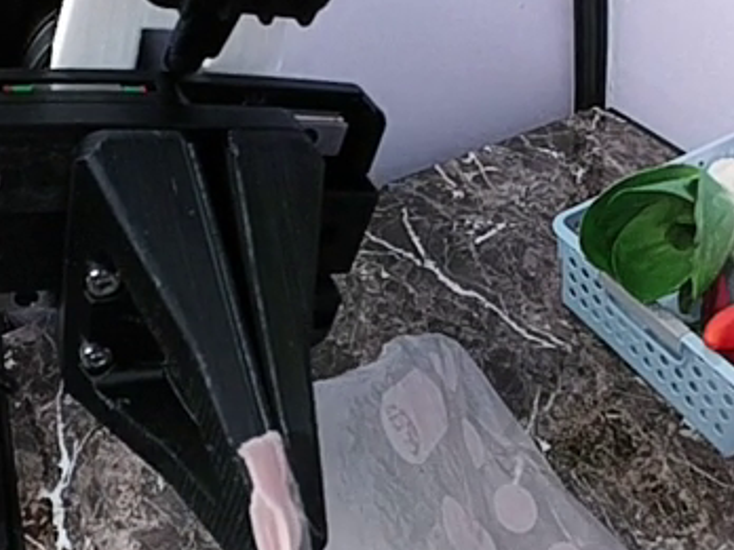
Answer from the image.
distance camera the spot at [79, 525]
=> 0.455 metres.
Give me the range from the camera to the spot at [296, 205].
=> 0.133 metres.
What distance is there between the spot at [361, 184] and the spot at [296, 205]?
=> 0.043 metres.
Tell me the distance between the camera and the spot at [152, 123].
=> 0.127 metres.
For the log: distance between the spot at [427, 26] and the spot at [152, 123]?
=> 0.638 metres.
